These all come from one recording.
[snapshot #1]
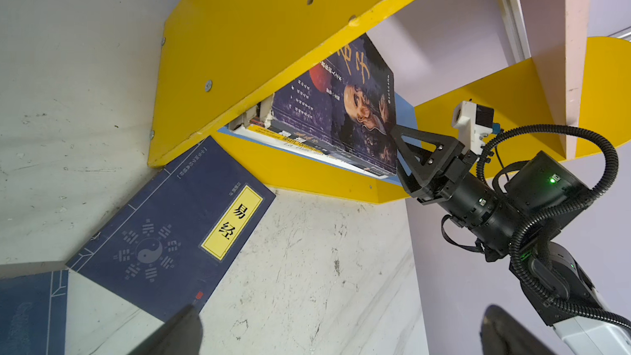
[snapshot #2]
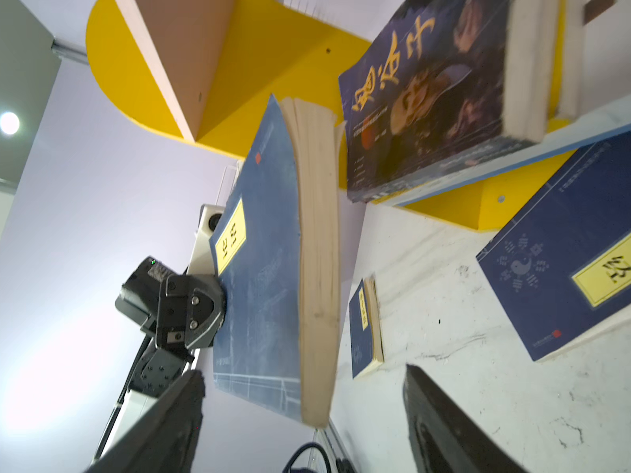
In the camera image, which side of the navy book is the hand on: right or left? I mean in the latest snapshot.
left
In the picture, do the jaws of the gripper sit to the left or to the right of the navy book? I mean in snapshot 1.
right
